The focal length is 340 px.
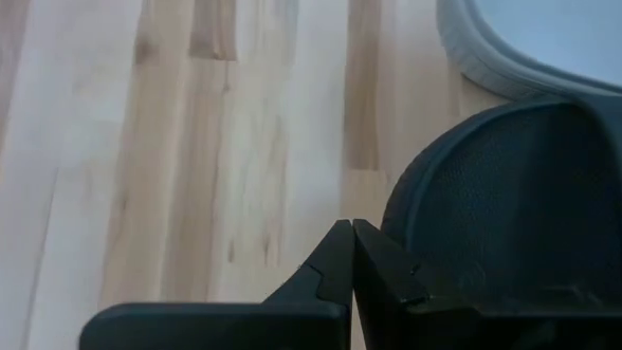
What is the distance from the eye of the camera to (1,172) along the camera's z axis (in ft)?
0.863

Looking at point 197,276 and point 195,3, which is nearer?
point 197,276

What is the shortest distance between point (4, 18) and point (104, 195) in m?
0.169

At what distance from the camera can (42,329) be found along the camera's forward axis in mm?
249

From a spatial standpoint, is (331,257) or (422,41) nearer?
(331,257)

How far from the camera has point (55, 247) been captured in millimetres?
257

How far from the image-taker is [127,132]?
0.272 m

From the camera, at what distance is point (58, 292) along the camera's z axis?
0.253 metres

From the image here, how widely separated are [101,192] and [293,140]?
0.153m

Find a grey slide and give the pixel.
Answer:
(551,34)

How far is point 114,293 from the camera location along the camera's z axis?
0.255m

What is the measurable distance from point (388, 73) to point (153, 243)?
23.3 centimetres

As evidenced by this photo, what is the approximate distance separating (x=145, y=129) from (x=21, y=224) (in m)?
0.113

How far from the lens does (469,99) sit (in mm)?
291

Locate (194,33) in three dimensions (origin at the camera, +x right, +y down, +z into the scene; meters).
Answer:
(-0.098, -0.119, 0.287)

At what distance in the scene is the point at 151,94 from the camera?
27.8cm

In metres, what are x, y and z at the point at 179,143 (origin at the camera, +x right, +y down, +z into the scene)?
(-0.104, -0.025, 0.273)
